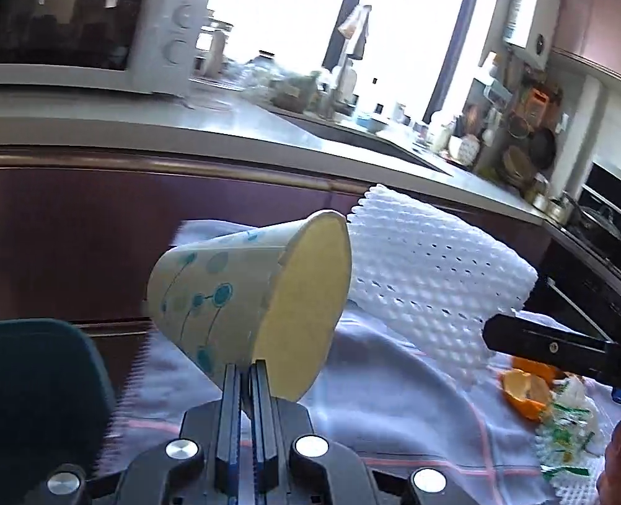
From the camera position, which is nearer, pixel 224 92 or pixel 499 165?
pixel 224 92

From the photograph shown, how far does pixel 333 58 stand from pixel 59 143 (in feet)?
3.770

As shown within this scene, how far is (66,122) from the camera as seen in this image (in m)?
0.389

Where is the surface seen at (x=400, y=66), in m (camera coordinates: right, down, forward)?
(0.432, -0.829, 1.539)

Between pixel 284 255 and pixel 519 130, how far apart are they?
7.430 ft

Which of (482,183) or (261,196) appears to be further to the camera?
(482,183)

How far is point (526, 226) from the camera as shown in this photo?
1474 mm

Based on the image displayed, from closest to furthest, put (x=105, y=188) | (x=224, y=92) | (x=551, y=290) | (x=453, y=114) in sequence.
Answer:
(x=105, y=188)
(x=224, y=92)
(x=551, y=290)
(x=453, y=114)

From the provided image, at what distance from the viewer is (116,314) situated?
0.586 m

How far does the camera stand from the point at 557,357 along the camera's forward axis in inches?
6.23

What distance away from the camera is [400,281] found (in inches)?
8.54

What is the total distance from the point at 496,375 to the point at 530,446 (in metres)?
0.104

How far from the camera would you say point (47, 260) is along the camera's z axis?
466 millimetres

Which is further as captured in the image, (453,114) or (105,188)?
(453,114)

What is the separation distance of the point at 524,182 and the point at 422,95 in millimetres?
782

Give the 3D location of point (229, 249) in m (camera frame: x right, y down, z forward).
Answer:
(-0.031, -0.001, 0.141)

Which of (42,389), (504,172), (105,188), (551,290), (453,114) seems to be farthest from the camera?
(504,172)

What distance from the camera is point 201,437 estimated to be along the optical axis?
0.077 m

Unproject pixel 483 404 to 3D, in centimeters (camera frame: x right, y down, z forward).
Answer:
(18.0, 14.6, 33.3)

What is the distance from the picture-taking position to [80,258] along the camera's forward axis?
0.497 metres

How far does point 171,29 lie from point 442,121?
146.0cm

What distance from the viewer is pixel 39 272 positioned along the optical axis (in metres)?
0.467

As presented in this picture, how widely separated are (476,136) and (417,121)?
32.5 centimetres
